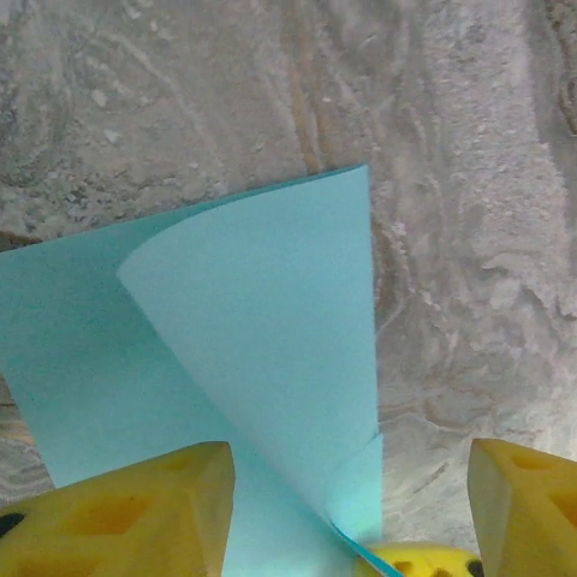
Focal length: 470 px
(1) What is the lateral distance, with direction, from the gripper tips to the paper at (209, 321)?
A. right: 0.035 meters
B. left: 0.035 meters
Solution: B.
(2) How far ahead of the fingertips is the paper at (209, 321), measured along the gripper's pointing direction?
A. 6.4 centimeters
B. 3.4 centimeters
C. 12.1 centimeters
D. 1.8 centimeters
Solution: B.
